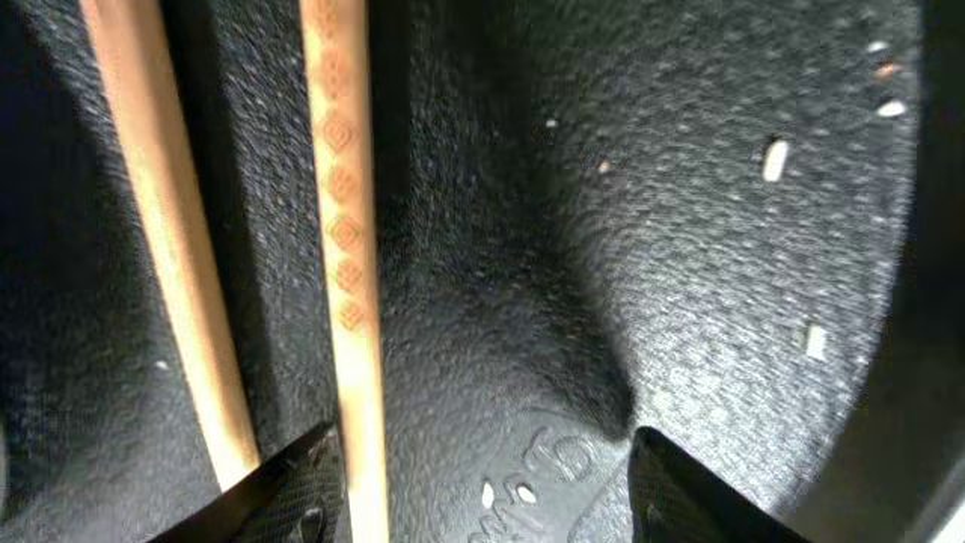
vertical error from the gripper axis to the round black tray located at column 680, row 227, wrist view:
up 0.045 m
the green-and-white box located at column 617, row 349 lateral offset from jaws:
not in this picture
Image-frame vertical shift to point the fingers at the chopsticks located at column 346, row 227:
up
